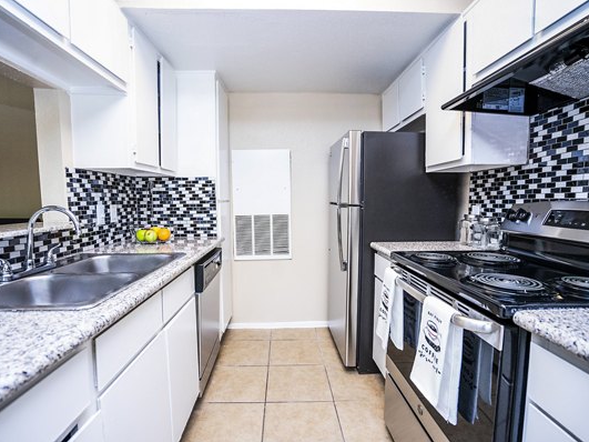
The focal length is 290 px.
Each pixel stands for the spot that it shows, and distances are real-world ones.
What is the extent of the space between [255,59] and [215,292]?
1.68 metres

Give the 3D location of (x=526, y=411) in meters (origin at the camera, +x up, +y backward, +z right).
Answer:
(-0.49, -0.77, 0.60)

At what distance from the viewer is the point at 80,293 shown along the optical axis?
1.21 metres

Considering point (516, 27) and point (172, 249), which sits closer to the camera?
point (516, 27)

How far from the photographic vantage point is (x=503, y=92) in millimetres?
1276

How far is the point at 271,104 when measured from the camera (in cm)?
273

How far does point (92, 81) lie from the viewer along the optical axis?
4.77 feet

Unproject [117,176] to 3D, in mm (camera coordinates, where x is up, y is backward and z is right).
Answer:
(309, -2016, -1221)

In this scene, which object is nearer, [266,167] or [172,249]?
[172,249]

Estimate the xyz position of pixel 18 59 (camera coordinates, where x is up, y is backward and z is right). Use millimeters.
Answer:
(690, -1248, -1181)

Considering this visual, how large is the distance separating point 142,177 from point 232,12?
4.46 ft

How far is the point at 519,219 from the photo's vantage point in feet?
4.90

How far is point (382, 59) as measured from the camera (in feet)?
6.80

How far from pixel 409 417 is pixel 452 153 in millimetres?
1309

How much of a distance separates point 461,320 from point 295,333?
2.03 m

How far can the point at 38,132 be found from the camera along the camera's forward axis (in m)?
1.52

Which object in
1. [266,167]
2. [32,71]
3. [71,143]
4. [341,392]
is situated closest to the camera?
[32,71]

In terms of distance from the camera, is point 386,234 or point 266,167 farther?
point 266,167

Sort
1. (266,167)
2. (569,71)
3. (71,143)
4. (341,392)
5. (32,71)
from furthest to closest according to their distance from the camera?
1. (266,167)
2. (341,392)
3. (71,143)
4. (32,71)
5. (569,71)

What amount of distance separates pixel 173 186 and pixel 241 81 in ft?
3.39

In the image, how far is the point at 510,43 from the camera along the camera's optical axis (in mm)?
1223

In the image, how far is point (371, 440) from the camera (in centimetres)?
154

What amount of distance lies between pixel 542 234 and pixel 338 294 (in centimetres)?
133
